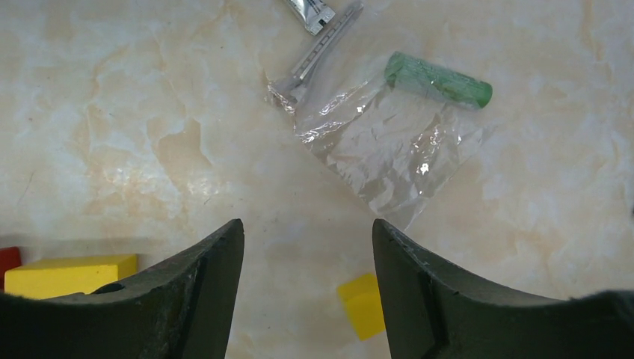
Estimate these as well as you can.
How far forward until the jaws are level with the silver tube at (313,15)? 0.123 m
